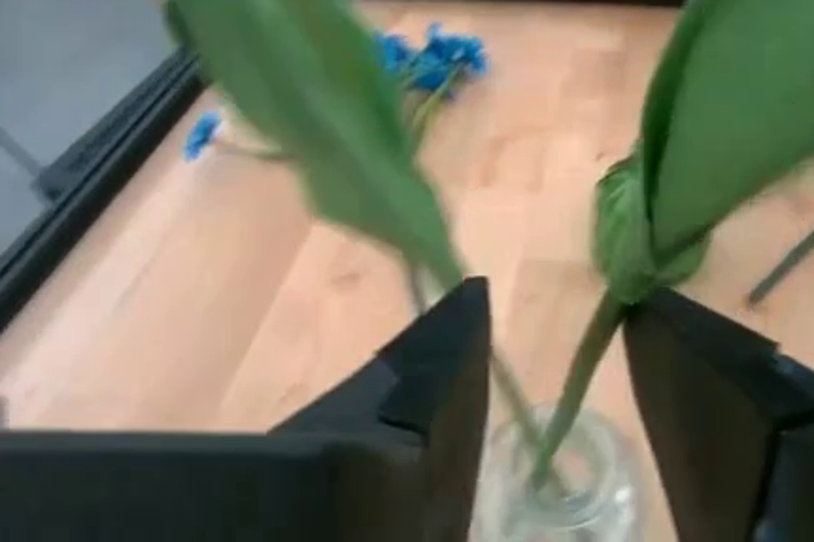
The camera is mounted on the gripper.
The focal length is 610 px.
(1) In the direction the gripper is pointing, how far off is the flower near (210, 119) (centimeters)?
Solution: 32.8 cm
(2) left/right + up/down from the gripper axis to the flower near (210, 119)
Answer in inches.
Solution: left: 8.4 in, down: 1.3 in
